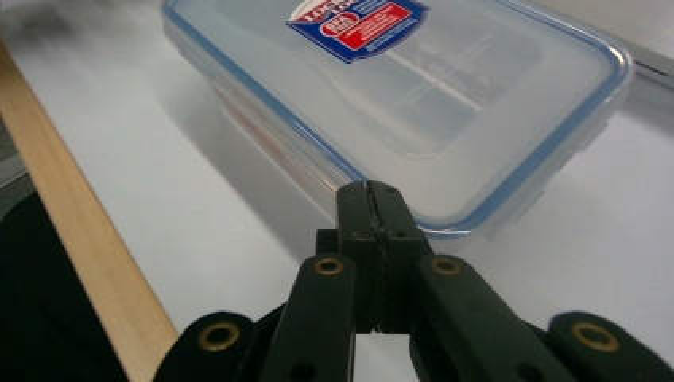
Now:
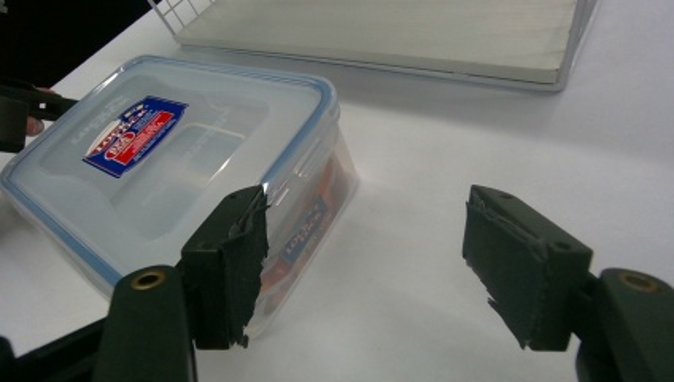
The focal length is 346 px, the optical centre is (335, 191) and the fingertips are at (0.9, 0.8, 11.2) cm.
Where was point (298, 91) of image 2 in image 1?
[579, 46]
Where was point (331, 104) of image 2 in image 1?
[622, 83]
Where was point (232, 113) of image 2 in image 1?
[496, 41]
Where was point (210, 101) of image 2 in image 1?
[466, 15]
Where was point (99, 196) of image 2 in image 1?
[321, 77]
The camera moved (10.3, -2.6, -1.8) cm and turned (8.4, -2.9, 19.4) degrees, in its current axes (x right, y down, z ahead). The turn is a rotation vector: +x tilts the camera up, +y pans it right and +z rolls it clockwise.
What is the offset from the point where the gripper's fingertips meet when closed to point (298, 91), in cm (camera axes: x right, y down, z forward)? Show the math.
Same point in image 1: (579, 46)
Lens distortion: small
Without the rotation = (579, 46) rotated by (-8.4, 2.9, -19.4) degrees = (536, 26)
Disparity in x = 536 - 298 = 238 px
Pixels from centre = 536 - 335 = 201 px
Depth = (focal length * move right - pixels from centre * move ahead) / disparity = (346 * 10.3 - 201 * (-1.8)) / 238 = (3563.8 - (-361.8)) / 238 = 3925.6 / 238 = 16.5 cm
Right of the camera = (x - centre x) * depth / focal length = (298 - 335) * 16.5 / 346 = -1.8 cm
Down from the camera = (y - centre y) * depth / focal length = (91 - 191) * 16.5 / 346 = -4.8 cm
From the fingertips = (right, down, depth) - fingertips = (-1.8, -4.8, 16.5) - (0.9, 0.8, 11.2) = (-2.7, -5.6, 5.3) cm
Between the fingers? no
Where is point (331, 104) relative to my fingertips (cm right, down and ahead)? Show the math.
Same point in image 1: (622, 83)
Lens distortion: small
Without the rotation = (622, 83) rotated by (-8.4, 2.9, -19.4) degrees = (592, 43)
Disparity in x = 592 - 331 = 261 px
Pixels from centre = 592 - 335 = 257 px
Depth = (focal length * move right - pixels from centre * move ahead) / disparity = (346 * 10.3 - 257 * (-1.8)) / 261 = (3563.8 - (-462.6)) / 261 = 4026.4 / 261 = 15.4 cm
Right of the camera = (x - centre x) * depth / focal length = (331 - 335) * 15.4 / 346 = -0.2 cm
Down from the camera = (y - centre y) * depth / focal length = (104 - 191) * 15.4 / 346 = -3.9 cm
From the fingertips = (right, down, depth) - fingertips = (-0.2, -3.9, 15.4) - (0.9, 0.8, 11.2) = (-1.1, -4.7, 4.2) cm
Between the fingers? no
